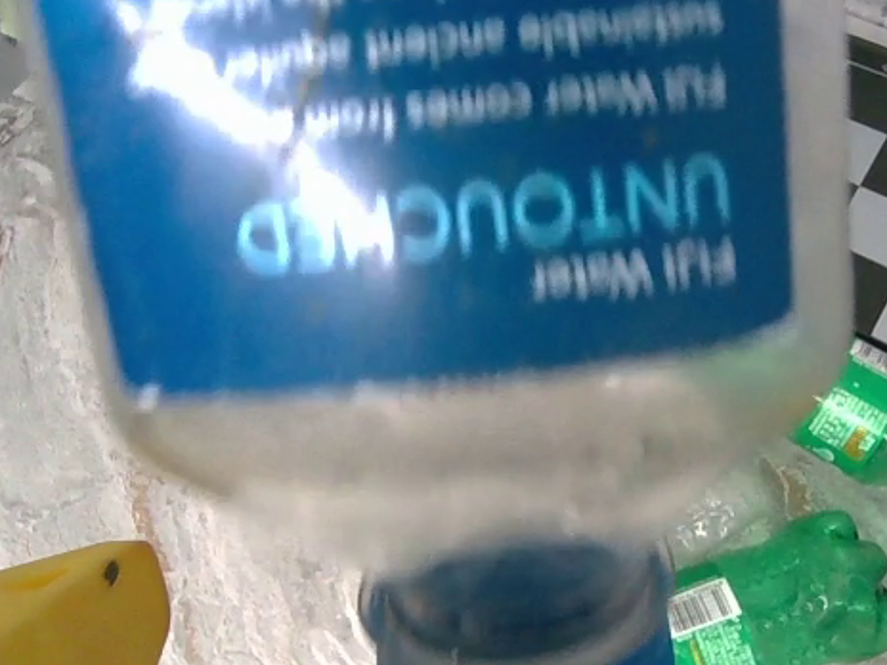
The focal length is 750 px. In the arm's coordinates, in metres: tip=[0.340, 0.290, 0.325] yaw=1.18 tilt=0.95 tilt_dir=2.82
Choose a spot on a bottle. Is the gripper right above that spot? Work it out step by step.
Bottle: pixel (778, 608)
Going straight down, the gripper lands at: (599, 661)
Error right in the image ≈ 0.077 m
Error up in the image ≈ 0.016 m
Image right, in the arm's axes = (cos(yaw), sin(yaw)) = (cos(1.18), sin(1.18)) = (0.381, 0.925)
Image up, in the arm's axes = (-sin(yaw), cos(yaw)) = (-0.925, 0.381)
Move = error right × image right + error up × image up = 0.077 × (0.381, 0.925) + 0.016 × (-0.925, 0.381) = (0.015, 0.077) m
Goal = tip + move = (0.340, 0.290) + (0.015, 0.077) = (0.355, 0.367) m
Distance to move = √(0.015² + 0.077²) = 0.078 m
Lined up (within 0.02 m)? 0.078 ≥ 0.02, so no
